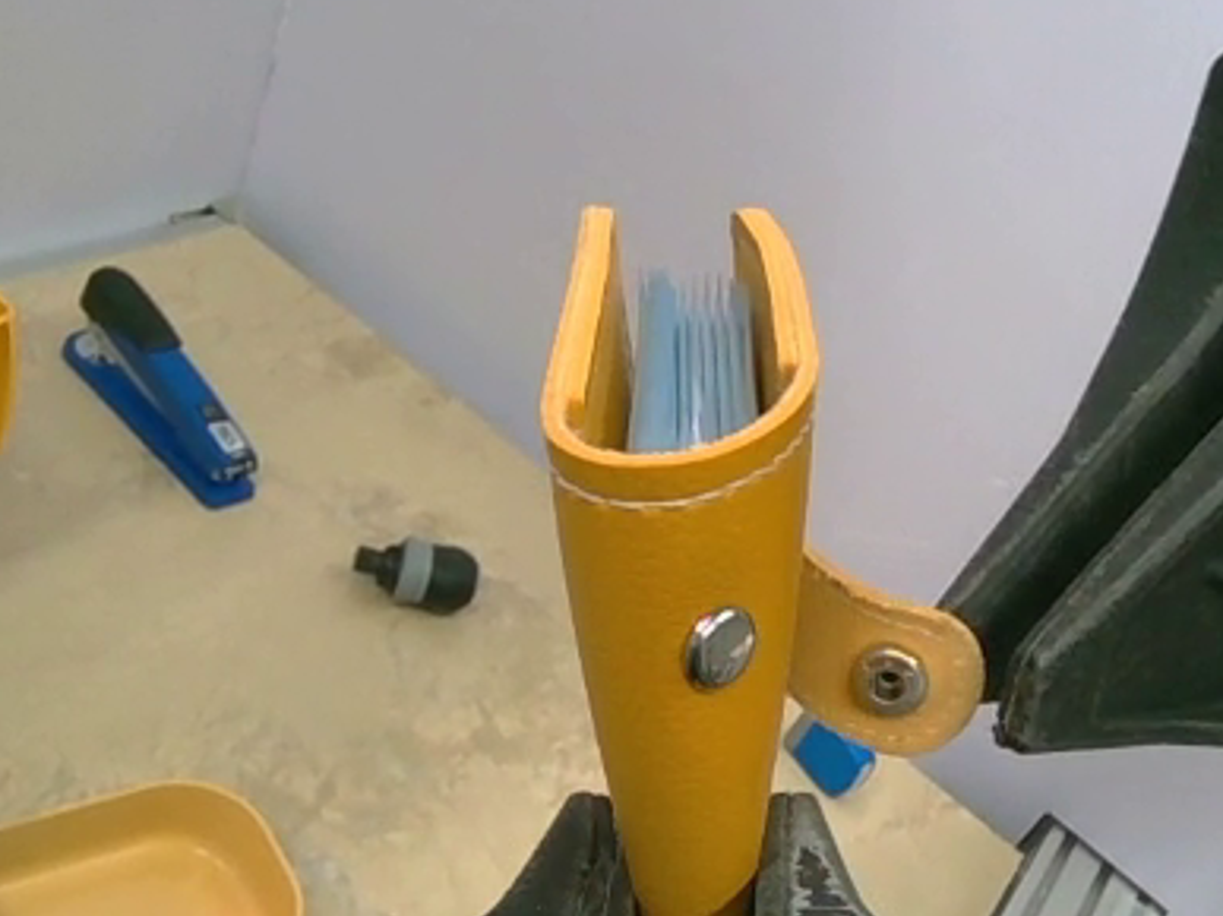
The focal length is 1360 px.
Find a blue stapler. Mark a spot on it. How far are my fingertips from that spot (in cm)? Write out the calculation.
Where the fingertips would meet: at (710, 824), depth ≈ 14.8 cm
Blue stapler: at (124, 352), depth ≈ 76.1 cm
Forward = object depth - fingertip depth = 76.1 - 14.8 = 61.3 cm
Right of the fingertips ≈ -36.2 cm
Down from the fingertips ≈ -16.1 cm
Total distance = √(forward² + right² + down²) = √(61.3² + (-36.2)² + (-16.1)²) = 73.0 cm
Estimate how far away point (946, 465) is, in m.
0.823
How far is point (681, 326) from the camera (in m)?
0.106
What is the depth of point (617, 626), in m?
0.102
